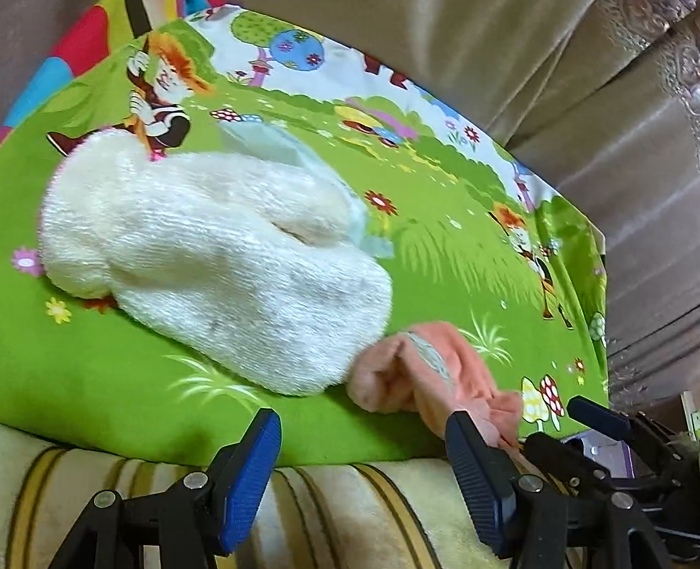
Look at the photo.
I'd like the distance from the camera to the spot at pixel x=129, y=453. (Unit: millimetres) About 128mm from the camera.
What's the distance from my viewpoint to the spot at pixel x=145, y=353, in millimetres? 162mm, roughly.
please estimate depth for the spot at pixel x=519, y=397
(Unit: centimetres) The camera is 20.9cm from the spot at pixel x=519, y=397.
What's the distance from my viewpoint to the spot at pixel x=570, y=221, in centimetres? Close to 58.7cm.
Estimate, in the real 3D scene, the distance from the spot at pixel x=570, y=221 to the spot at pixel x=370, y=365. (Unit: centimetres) I get 62.9cm.
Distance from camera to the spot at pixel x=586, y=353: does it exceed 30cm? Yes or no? yes
